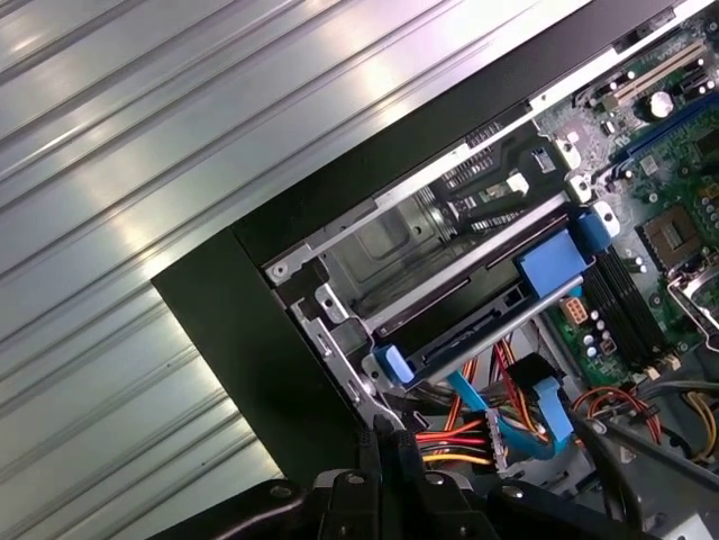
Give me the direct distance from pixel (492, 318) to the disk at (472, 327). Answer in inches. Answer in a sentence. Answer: The distance from pixel (492, 318) to the disk at (472, 327) is 0.5 inches.
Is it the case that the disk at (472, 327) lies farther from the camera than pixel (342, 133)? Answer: no
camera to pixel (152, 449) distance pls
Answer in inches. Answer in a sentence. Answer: Pixel (152, 449) has a depth from the camera of 13.2 inches.
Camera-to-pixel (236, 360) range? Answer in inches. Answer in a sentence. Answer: The range from the camera to pixel (236, 360) is 6.6 inches.
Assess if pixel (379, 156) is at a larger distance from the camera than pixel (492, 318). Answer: no
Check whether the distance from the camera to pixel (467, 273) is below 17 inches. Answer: yes
